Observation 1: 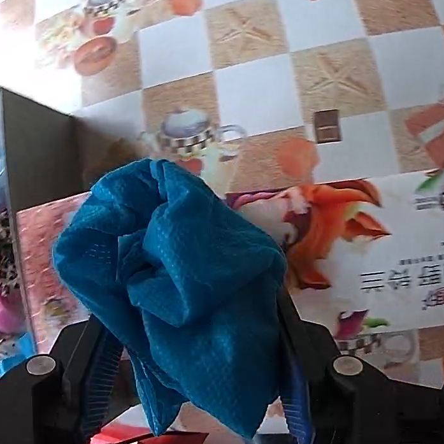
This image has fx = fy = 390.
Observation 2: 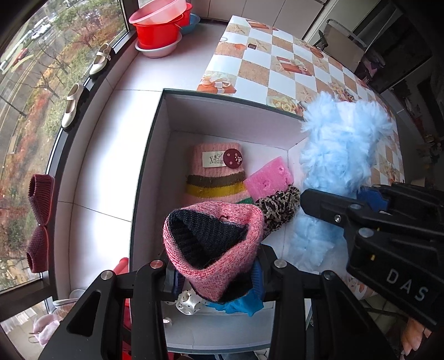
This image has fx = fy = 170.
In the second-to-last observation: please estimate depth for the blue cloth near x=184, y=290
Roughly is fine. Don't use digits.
eight centimetres
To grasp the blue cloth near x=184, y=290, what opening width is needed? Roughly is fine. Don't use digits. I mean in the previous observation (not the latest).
five centimetres
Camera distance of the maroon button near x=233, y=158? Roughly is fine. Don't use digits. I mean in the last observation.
twenty-three centimetres
